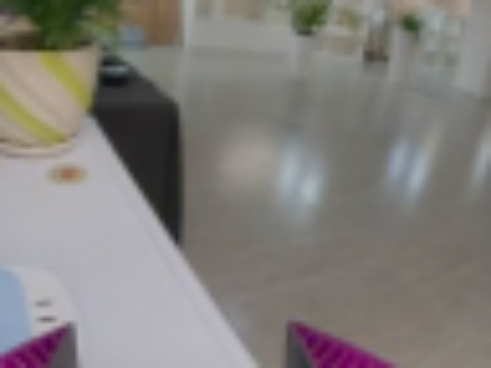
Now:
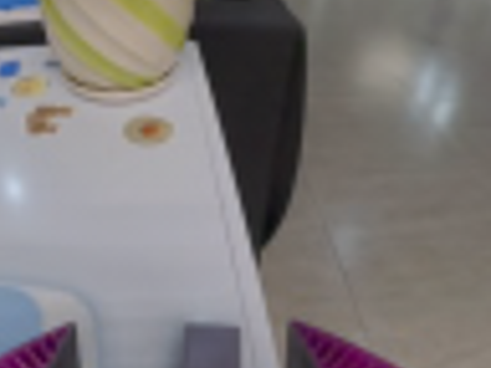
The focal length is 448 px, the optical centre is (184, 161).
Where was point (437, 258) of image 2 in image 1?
[327, 308]
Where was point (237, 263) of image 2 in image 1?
[165, 251]
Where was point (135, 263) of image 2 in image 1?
[84, 258]
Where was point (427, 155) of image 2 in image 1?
[299, 224]
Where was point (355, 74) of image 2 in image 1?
[221, 162]
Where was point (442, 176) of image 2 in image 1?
[317, 239]
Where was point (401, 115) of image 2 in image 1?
[269, 192]
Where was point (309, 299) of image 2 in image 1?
hidden
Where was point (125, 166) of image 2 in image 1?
[56, 198]
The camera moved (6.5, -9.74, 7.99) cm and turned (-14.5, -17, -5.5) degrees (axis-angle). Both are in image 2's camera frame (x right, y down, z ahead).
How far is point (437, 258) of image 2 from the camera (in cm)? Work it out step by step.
Match in image 1: (327, 308)
Lens distortion: too large to triangulate
Estimated depth ≈ 135.4 cm
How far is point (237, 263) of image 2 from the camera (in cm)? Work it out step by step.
Match in image 1: (165, 251)
Lens distortion: small
Without the rotation = (165, 251) rotated by (14.5, 17, 5.5) degrees = (297, 141)
Shift in y = 141 - 263 = -122 px
Pixels from centre = 141 - 161 = -20 px
Depth = (focal length × move down - pixels from centre × move ahead) / shift = (448 × (-9.74) - (-20) × 7.99) / (-122) = (-4363.52 - (-159.8)) / (-122) = -4203.72 / (-122) = 34.5 cm
